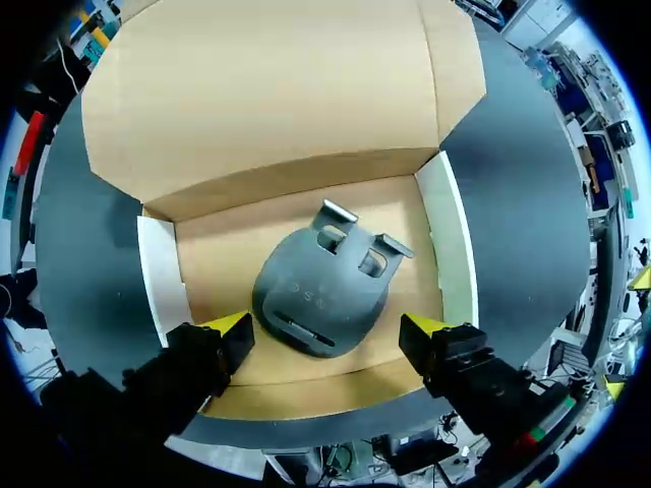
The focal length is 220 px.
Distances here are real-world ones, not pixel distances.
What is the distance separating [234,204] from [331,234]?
0.221ft

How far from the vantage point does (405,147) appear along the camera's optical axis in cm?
10.6

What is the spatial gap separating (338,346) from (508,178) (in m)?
0.221

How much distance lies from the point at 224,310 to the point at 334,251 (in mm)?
87

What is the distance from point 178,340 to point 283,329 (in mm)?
69

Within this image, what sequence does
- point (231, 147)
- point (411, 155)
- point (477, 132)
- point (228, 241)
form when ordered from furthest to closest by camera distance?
point (477, 132) → point (228, 241) → point (411, 155) → point (231, 147)

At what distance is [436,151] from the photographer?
0.369 feet

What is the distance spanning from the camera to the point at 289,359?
5.18 inches

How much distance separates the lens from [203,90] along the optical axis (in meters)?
0.073

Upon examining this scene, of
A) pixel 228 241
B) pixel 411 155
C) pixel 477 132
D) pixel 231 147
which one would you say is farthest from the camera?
pixel 477 132

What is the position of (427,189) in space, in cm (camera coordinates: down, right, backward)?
(-3.3, 6.8, -13.1)

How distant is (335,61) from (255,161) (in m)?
0.064

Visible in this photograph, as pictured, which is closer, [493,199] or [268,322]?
[268,322]

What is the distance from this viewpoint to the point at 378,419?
13.4 centimetres

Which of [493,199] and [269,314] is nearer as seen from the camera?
[269,314]

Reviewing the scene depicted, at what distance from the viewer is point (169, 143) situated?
8.1 centimetres

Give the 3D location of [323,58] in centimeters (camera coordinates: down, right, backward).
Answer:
(-8.6, -0.2, -7.6)

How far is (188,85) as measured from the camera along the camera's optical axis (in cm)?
6.9

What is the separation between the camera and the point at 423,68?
81 millimetres

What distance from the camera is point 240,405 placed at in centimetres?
10.5

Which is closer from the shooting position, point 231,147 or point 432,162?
point 231,147

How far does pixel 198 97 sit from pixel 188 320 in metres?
0.147

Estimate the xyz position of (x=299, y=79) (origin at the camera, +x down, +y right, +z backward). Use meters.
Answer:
(-0.074, -0.013, -0.080)
